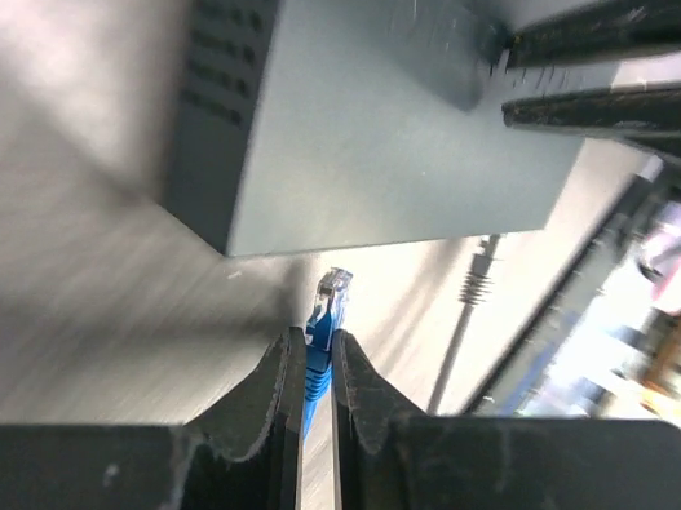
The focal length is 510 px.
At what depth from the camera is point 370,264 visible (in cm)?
17.4

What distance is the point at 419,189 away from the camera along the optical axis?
0.13 m

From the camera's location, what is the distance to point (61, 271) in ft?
0.31

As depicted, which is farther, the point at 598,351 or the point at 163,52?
the point at 598,351

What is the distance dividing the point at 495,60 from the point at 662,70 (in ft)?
0.82

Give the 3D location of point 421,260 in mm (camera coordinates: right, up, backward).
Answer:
(32, -2, -200)

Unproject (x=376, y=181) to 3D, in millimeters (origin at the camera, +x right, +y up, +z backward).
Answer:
(8, 16, -113)

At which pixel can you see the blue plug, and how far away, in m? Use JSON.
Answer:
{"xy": [327, 304], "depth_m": 0.139}

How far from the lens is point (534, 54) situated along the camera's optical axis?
12.3 centimetres

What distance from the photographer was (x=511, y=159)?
15.9 cm

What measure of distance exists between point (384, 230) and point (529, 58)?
0.05m

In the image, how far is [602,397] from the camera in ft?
2.70

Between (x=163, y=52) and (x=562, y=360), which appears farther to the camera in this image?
(x=562, y=360)

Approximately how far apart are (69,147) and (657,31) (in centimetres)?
11.4

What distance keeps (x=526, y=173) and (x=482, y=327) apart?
5.43 inches

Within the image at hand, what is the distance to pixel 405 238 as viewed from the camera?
5.24 inches

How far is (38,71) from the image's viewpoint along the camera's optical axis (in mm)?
79

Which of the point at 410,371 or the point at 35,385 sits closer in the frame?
the point at 35,385
